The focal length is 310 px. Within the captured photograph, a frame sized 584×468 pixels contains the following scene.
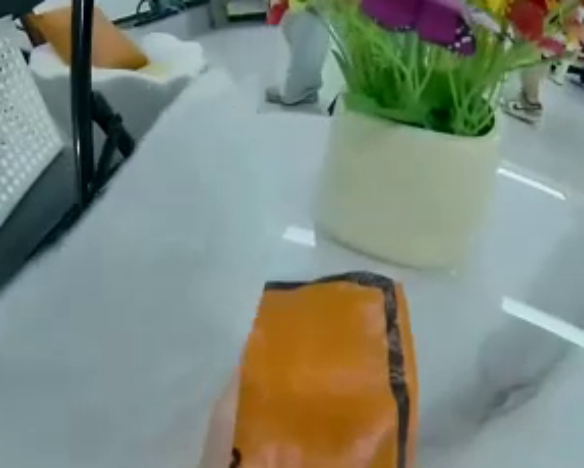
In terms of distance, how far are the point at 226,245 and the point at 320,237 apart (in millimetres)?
60

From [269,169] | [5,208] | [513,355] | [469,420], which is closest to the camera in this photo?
[469,420]

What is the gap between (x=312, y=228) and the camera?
20.9 cm

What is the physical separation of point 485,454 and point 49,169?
0.549 metres

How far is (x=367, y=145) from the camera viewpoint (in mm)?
150

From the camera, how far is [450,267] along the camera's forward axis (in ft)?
0.609

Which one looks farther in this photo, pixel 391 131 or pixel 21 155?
pixel 21 155

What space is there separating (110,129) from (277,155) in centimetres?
19.1

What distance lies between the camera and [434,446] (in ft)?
0.363

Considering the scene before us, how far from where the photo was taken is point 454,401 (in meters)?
0.126

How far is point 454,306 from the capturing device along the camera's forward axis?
0.543ft

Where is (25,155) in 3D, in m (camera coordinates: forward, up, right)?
(0.337, 0.134, -0.340)

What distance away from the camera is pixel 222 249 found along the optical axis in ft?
0.627

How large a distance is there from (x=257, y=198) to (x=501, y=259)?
0.170 meters

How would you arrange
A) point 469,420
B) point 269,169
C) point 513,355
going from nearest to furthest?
point 469,420
point 513,355
point 269,169

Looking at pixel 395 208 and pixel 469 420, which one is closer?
pixel 469 420

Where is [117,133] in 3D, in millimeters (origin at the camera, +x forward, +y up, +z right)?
(322, 124, -186)

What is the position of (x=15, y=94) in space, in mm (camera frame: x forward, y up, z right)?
(317, 214, -336)

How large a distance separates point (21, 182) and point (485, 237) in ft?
1.638

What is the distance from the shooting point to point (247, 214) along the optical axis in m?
0.217

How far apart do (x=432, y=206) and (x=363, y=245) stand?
0.048 meters

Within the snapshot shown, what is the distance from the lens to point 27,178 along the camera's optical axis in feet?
1.115

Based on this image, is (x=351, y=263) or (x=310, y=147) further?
(x=310, y=147)
